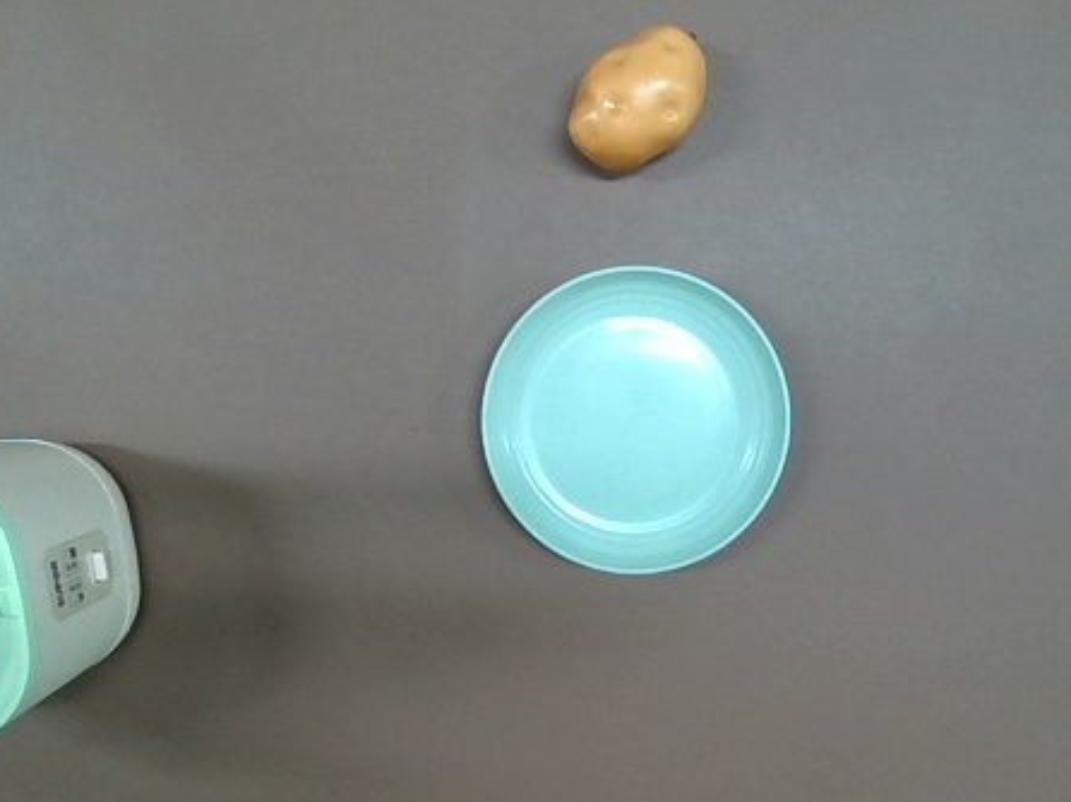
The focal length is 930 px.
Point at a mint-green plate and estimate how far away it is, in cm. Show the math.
Position in the image: (637, 394)
Opposite edges: (483, 420), (788, 420)
Apparent size = 788 − 483 = 305 px
True size ≈ 19.6 cm
Depth = focal length × true size / apparent size = 930 × 19.6 / 305 = 59.8 cm
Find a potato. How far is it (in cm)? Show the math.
Position in the image: (637, 109)
Opposite edges: (572, 138), (704, 63)
Apparent size = √((704 − 572)² + (138 − 63)²) = 152 px
True size ≈ 8.8 cm
Depth = focal length × true size / apparent size = 930 × 8.8 / 152 = 53.8 cm
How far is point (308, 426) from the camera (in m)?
0.621
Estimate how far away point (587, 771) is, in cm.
65.4
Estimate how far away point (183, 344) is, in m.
0.615
